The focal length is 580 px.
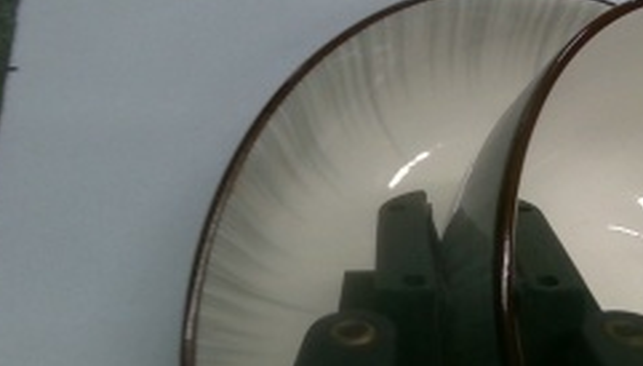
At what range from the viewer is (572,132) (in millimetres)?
139

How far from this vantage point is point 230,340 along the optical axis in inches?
4.29

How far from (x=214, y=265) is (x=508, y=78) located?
0.309 ft

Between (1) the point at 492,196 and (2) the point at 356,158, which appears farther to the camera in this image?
(2) the point at 356,158

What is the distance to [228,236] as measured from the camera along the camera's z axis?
0.108 m

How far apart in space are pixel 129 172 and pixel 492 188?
0.306 feet

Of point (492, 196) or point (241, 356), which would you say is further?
point (241, 356)

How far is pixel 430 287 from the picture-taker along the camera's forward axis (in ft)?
0.249

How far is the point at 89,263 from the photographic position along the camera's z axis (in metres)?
0.135

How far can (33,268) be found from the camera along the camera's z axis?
132 millimetres

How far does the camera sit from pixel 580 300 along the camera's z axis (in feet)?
0.230

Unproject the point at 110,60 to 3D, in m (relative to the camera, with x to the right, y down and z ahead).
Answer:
(-0.052, -0.030, 0.153)

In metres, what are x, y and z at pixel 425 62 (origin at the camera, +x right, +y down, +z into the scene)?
(0.026, -0.030, 0.143)

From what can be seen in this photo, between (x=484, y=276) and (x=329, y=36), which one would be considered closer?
(x=484, y=276)

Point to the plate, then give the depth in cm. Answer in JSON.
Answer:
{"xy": [342, 140], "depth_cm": 13.4}

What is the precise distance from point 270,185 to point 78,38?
70 mm

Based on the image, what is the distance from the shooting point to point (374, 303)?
78 millimetres

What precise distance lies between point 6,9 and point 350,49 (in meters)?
0.885
